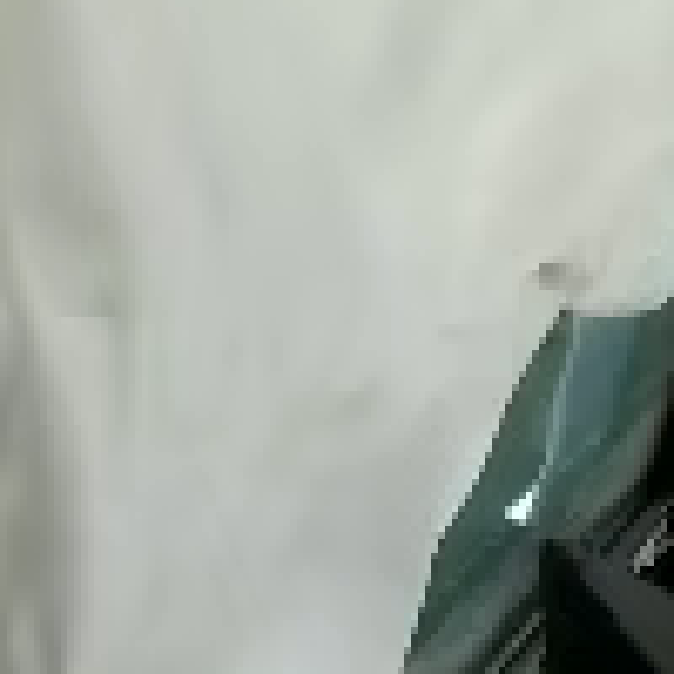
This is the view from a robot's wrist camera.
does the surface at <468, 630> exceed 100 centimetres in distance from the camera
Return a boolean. False
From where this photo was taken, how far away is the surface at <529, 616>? About 63.8 centimetres.
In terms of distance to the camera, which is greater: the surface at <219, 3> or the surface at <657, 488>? The surface at <657, 488>.
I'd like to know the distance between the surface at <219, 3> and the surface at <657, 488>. About 56.4 centimetres.
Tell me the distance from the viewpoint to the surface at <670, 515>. About 81.9 centimetres.
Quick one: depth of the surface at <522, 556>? About 59.9 centimetres.
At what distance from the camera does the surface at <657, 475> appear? About 77.5 centimetres.
